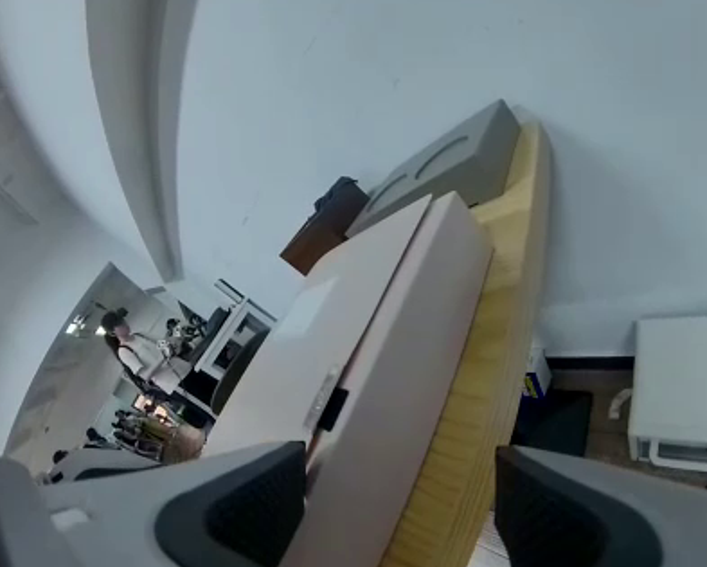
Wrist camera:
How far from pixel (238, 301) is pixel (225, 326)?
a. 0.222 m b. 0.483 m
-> a. 0.222 m
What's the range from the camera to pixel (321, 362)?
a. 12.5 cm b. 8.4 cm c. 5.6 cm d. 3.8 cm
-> a. 12.5 cm
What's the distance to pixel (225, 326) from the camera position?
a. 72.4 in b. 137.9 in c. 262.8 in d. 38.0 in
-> a. 72.4 in
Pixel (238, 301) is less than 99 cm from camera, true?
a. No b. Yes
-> a. No
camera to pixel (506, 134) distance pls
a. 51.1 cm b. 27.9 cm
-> b. 27.9 cm
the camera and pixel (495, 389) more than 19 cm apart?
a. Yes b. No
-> b. No
